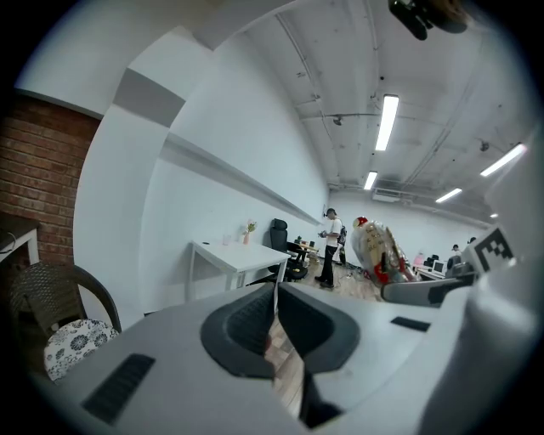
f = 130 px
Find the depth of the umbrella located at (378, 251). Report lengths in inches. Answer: 6.0 in
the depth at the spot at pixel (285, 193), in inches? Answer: 80.0 in
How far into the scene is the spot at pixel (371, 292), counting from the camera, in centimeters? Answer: 224.0 cm
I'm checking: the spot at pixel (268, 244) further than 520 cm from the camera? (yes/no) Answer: no
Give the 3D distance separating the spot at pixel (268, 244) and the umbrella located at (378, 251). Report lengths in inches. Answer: 79.3 in
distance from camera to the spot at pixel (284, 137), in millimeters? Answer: 1765 mm
